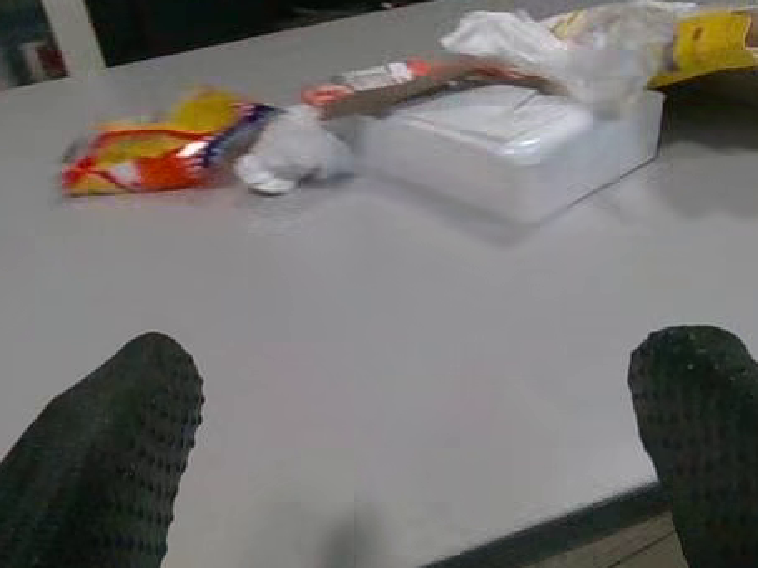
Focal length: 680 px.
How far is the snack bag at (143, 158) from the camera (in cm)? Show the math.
Actual size ≈ 14.0 cm
Edge pixels: (62, 189), (273, 110)
Size in pixels = sqrt((273 - 62)^2 + (189 - 110)^2) = 225 px
Depth = focal length * actual size / size in pixels = 680 * 14.0 / 225 = 42.3 cm
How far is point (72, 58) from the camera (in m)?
1.091
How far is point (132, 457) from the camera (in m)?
0.077
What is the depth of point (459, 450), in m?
0.208
